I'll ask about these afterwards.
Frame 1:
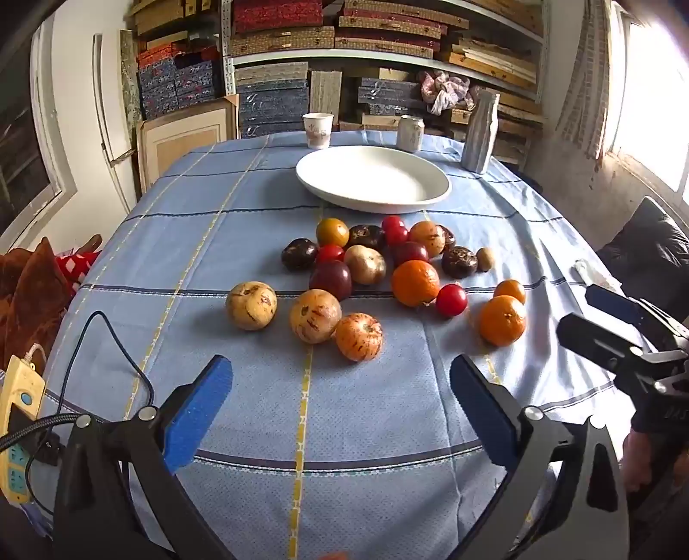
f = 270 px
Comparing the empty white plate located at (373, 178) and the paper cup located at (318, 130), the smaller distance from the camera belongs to the empty white plate.
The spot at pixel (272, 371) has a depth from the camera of 19.9 cm.
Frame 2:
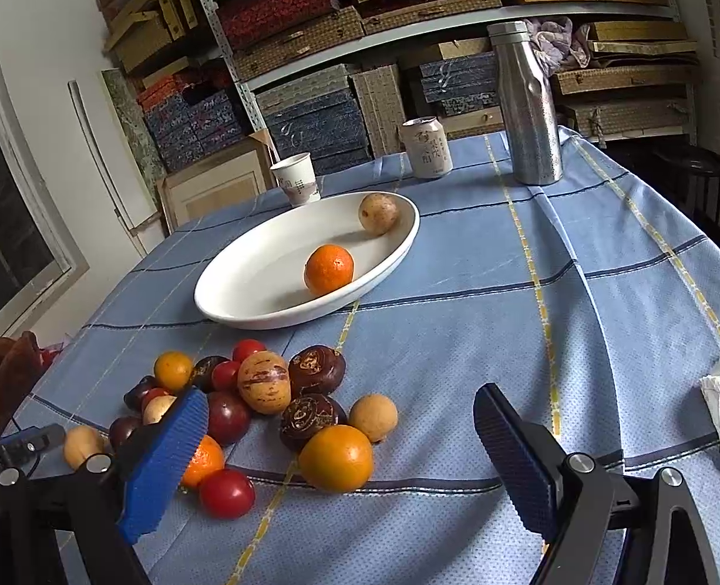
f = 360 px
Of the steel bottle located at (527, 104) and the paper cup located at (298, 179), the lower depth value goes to the steel bottle.
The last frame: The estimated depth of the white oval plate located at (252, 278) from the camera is 42.1 cm.
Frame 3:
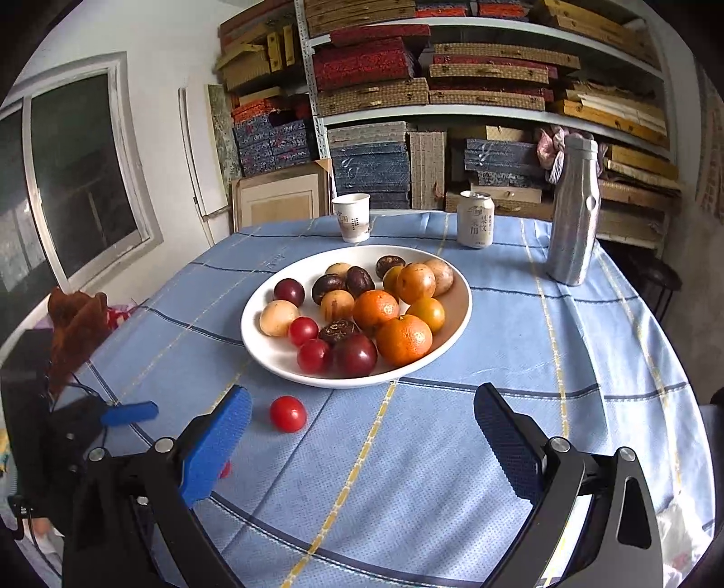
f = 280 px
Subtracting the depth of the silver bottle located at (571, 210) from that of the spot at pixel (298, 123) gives 96.7 cm.
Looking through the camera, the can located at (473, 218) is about 41.0 cm away.
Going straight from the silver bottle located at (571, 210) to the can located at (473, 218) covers 16.5 cm.
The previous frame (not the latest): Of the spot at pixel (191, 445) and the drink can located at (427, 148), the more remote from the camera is the drink can located at (427, 148).
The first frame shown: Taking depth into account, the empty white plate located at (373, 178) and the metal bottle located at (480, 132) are 30.8 cm apart.
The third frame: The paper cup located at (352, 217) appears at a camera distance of 49.2 cm.
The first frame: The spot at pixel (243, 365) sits 20.1 cm from the camera.
